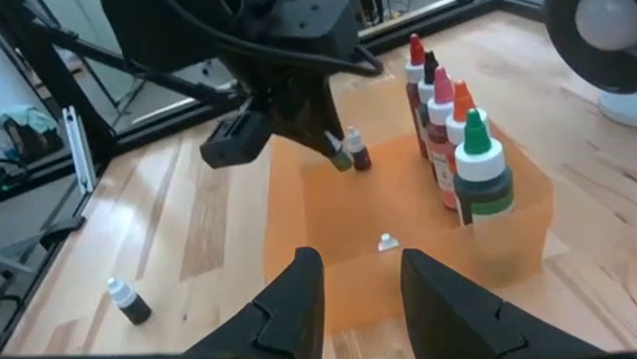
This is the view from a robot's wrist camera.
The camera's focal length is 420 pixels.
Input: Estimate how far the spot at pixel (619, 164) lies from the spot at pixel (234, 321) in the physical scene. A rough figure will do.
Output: Approximately 0.37 m.
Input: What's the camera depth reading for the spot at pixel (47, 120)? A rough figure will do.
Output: Approximately 3.56 m.
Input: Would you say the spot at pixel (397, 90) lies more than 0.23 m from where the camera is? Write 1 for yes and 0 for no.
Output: 1
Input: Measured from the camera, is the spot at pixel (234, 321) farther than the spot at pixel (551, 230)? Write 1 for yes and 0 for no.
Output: 0
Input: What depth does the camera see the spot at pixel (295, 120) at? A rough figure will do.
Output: Approximately 0.32 m.
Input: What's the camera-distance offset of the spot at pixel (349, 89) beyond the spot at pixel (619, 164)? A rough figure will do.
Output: Approximately 0.32 m.
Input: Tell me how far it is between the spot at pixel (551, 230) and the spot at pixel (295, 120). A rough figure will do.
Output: Approximately 0.21 m.
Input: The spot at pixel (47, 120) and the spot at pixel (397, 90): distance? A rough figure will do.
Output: Approximately 3.93 m.
